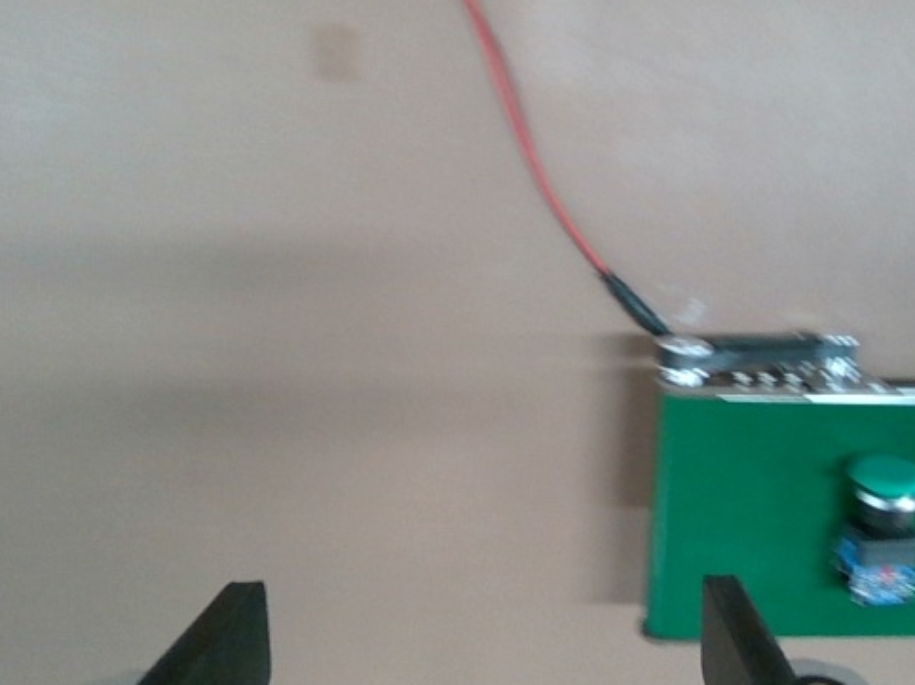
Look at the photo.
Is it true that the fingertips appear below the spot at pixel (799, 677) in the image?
no
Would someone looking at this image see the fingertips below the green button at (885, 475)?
yes
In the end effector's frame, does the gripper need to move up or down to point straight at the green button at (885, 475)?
down
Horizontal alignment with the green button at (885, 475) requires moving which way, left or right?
right
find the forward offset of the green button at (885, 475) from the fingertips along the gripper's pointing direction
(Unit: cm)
24
